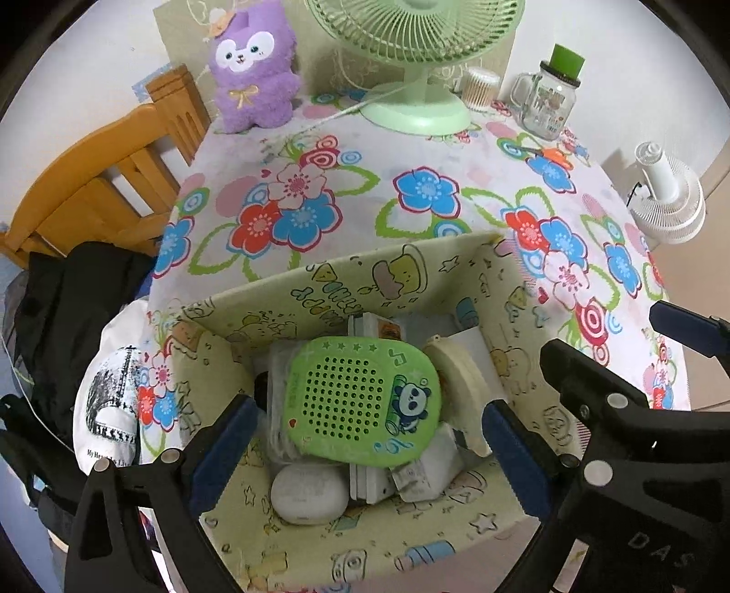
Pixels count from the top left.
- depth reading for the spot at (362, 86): 376 millimetres
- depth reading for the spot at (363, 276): 149 millimetres
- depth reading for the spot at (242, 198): 284 millimetres
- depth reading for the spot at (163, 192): 456 millimetres
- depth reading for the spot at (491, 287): 160 millimetres
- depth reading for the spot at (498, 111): 368 millimetres
